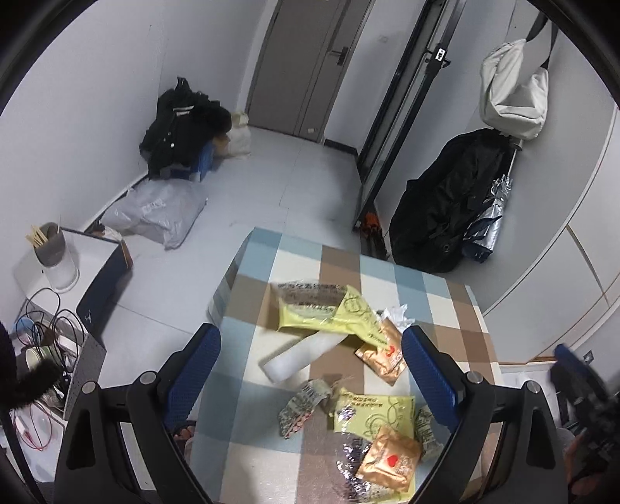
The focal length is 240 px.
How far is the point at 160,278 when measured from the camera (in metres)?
0.69

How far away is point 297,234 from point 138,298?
0.71 meters

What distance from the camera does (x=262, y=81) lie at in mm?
1790

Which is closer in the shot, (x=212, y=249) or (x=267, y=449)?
(x=267, y=449)

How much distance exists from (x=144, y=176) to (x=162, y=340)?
820mm

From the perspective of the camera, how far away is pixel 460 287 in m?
0.41

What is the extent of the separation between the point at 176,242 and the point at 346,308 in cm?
74.6

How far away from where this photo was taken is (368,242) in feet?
3.82

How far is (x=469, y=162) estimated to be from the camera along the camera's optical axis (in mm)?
408

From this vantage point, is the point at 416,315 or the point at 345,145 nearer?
the point at 416,315

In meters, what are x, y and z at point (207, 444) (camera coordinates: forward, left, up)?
(0.145, 0.085, -0.151)

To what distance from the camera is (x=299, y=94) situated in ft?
6.18

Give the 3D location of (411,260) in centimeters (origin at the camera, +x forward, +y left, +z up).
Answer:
(59.9, -27.4, 1.1)

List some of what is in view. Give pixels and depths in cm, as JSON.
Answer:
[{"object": "yellow wrapper", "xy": [373, 409], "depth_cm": 20.2}, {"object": "checked tablecloth", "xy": [445, 306], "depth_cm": 35.7}, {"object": "white roll", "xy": [302, 355], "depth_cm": 19.8}]

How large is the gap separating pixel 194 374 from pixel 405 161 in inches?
46.59

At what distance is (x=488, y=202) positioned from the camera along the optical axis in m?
0.42

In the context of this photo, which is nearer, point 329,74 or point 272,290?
point 272,290

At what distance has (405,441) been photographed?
181 millimetres
